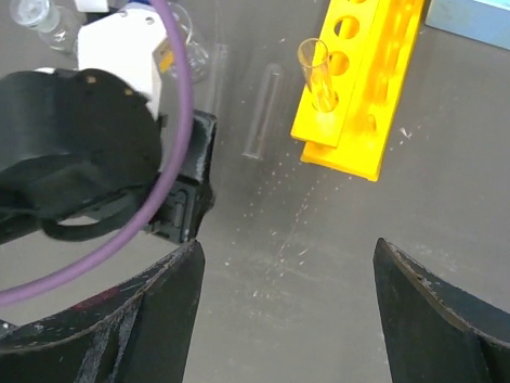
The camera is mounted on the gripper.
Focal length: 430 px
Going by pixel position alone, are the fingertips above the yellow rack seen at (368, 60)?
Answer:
No.
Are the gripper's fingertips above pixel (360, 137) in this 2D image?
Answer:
No.
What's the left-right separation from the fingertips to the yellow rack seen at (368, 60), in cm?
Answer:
Maybe 6.7cm right.
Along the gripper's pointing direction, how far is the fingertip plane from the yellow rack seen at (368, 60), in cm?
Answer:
Around 25.2cm to go.
